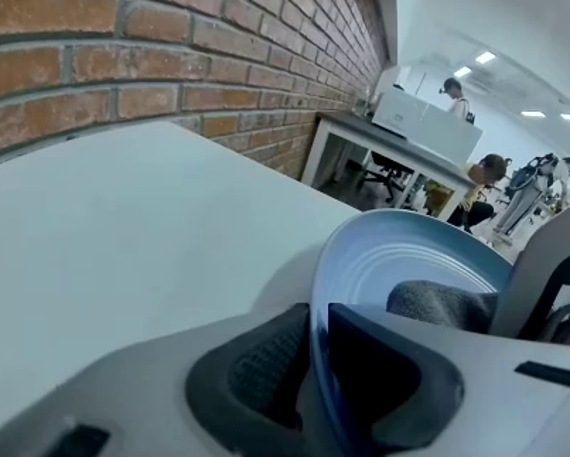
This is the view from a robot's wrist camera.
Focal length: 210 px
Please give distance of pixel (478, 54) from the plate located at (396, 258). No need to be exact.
401 centimetres
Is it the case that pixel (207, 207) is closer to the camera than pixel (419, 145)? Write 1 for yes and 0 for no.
1
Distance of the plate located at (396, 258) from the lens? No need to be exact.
17 centimetres
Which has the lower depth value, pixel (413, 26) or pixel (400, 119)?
pixel (400, 119)
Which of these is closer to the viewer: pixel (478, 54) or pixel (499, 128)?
pixel (478, 54)
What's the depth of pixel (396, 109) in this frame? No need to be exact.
101 centimetres
